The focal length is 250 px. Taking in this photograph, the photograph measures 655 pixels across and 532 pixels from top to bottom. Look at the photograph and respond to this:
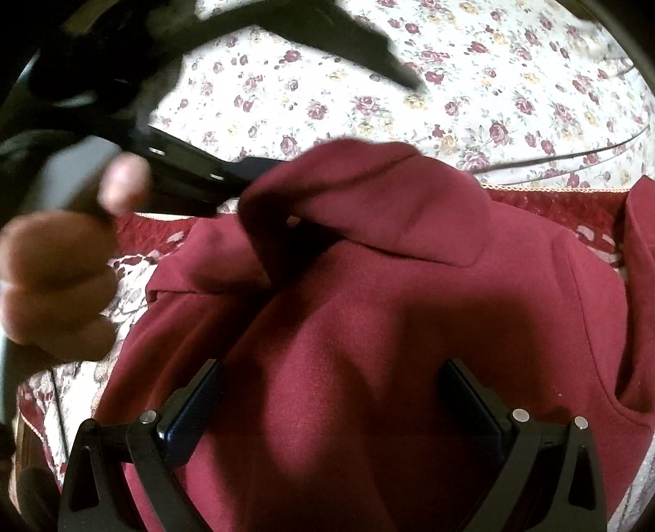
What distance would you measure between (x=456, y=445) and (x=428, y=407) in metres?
0.022

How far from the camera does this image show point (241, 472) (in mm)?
79

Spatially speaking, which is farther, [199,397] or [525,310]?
[525,310]

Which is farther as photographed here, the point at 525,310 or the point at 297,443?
the point at 525,310

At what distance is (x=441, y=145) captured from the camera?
0.756 ft

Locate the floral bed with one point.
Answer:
(511,81)

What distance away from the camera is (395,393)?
0.327 ft

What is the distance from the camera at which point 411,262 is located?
5.71 inches

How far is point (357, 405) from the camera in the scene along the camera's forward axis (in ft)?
0.311

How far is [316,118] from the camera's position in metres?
0.262

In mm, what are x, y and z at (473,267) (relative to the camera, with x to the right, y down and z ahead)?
(90, -13, 137)

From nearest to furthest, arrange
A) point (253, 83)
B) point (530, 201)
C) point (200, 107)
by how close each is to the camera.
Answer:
point (530, 201) → point (253, 83) → point (200, 107)

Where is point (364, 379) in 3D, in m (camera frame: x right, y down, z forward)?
(0.015, 0.039, 0.102)

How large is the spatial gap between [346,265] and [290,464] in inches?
4.34

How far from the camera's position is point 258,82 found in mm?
258

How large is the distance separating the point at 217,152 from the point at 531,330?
43.3 centimetres

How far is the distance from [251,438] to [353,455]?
0.043 m

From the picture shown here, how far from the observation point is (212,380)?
0.094m
